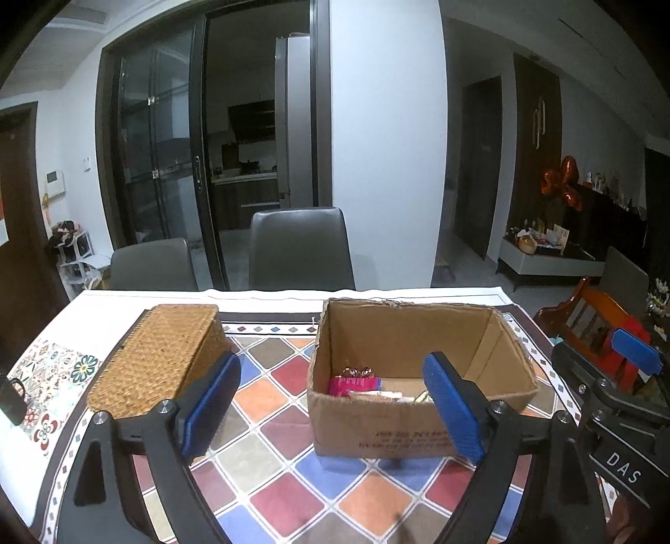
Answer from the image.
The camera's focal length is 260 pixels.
Depth order question: does the spot at pixel [333, 64] come after the spot at pixel [243, 99] going away from the camera? Yes or no?
No.
Depth reading at the spot at pixel [409, 157] (centimetres)?
115 cm.
What's the depth of the spot at pixel [462, 134] in this frame (centimetres)?
268 cm.
Looking at this photo, what's the depth of the spot at pixel [469, 242] (centimetres)?
291 cm.
What's the z-distance of the spot at pixel [170, 190] from the camera (centimetres)?
132 cm.
Please report the distance between the lens and the spot at pixel [405, 204]. In centimetres, please.
127 cm.
Based on this photo, what's the distance between the spot at pixel [462, 134] and the spot at pixel [170, 190] (centimetres)?
337 cm.
